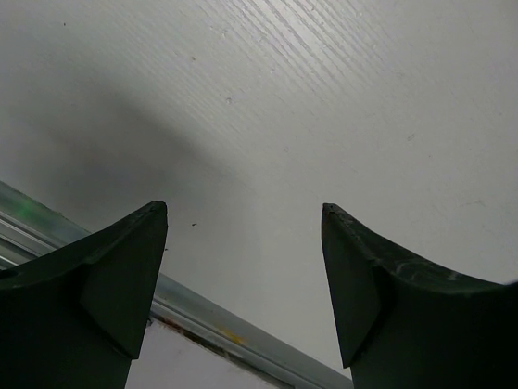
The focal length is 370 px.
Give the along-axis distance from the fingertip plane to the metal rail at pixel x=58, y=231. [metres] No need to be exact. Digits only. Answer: 0.04
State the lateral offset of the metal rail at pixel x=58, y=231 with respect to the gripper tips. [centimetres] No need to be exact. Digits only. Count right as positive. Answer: -13
